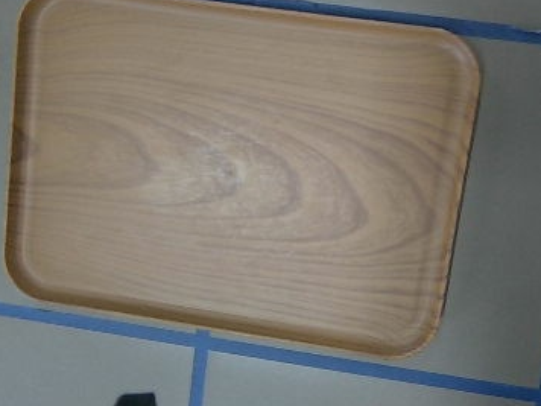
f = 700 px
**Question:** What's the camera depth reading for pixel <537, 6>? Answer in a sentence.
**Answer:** Looking through the camera, pixel <537, 6> is about 429 mm away.

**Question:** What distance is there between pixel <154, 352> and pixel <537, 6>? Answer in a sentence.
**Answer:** The distance separating pixel <154, 352> and pixel <537, 6> is roughly 356 mm.

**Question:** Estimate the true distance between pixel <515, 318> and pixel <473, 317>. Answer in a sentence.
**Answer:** Taking depth into account, pixel <515, 318> and pixel <473, 317> are 28 mm apart.

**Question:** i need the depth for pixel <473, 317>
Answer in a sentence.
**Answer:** The range from the camera to pixel <473, 317> is 482 mm.

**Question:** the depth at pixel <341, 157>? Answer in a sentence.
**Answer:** The camera is separated from pixel <341, 157> by 471 mm.

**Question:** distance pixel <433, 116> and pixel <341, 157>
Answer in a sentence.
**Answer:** The distance separating pixel <433, 116> and pixel <341, 157> is roughly 67 mm.

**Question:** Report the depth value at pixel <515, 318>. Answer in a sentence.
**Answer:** The z-distance from the camera to pixel <515, 318> is 477 mm.

